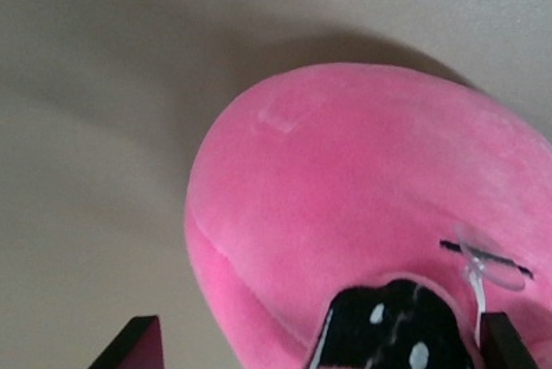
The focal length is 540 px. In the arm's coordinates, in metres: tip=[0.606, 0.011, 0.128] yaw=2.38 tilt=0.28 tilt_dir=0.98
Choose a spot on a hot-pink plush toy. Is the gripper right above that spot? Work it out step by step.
Hot-pink plush toy: at (374, 206)
Going straight down, the gripper lands at: (322, 322)
Offset right in the image ~ 0.018 m
Offset up in the image ~ 0.023 m
Image right, in the arm's axes = (cos(yaw), sin(yaw)) = (cos(2.38), sin(2.38)) = (-0.724, 0.690)
Image up, in the arm's axes = (-sin(yaw), cos(yaw)) = (-0.690, -0.724)
Move = offset right * image right + offset up * image up = 0.018 * (-0.724, 0.690) + 0.023 * (-0.690, -0.724) = (-0.029, -0.004) m
Goal = tip + move = (0.606, 0.011) + (-0.029, -0.004) = (0.577, 0.007) m
Distance to move = sqrt((-0.029)**2 + (-0.004)**2) = 0.029 m
Lined up (within 0.02 m)? 0.029 >= 0.02, so no
